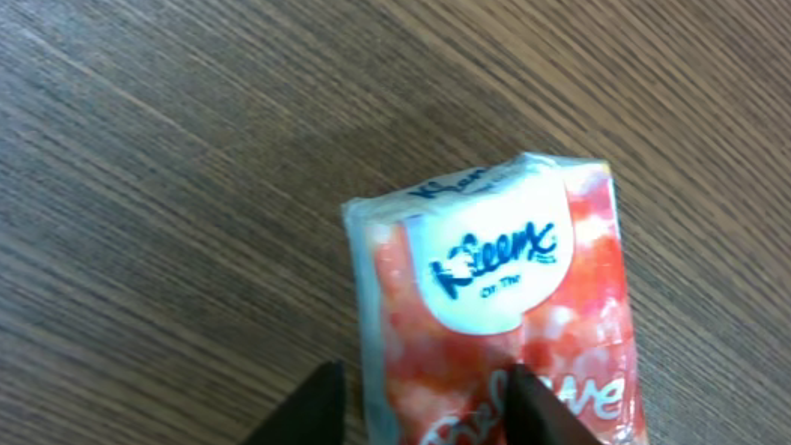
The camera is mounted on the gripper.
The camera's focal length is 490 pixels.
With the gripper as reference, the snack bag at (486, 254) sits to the right.
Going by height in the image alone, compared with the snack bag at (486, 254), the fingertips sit lower.
